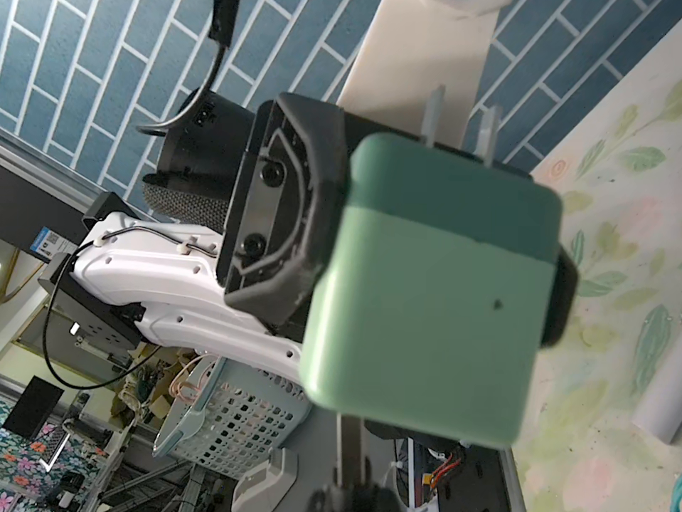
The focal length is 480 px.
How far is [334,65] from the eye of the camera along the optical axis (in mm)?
592

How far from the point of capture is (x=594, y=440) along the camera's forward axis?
1.173 ft

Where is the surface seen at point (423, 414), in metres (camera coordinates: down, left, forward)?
(0.025, -0.014, 0.084)

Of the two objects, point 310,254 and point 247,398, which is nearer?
point 310,254

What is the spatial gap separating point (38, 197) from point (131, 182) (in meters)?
0.194

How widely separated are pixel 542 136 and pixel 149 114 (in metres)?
0.525

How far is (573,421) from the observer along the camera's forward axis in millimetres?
380

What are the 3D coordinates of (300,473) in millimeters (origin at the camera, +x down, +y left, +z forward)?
(302, 61, 734)

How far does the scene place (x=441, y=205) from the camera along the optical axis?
0.273ft

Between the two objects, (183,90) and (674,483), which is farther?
(183,90)

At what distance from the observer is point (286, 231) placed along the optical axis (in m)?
0.122

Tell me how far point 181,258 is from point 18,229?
580mm

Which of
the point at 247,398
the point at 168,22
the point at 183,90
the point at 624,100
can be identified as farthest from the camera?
the point at 247,398

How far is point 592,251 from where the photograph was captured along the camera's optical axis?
44.9cm

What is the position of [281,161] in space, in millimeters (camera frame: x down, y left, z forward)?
(-24, 16, 131)

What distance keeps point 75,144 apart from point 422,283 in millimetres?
730

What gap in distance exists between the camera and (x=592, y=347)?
39.8 centimetres

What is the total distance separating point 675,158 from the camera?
16.42 inches

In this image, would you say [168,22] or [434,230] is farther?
[168,22]

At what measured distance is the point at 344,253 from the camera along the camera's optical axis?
83 mm

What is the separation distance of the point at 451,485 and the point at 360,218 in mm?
427

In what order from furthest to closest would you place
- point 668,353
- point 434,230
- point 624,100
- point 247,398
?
1. point 247,398
2. point 624,100
3. point 668,353
4. point 434,230

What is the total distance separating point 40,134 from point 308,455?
586 mm
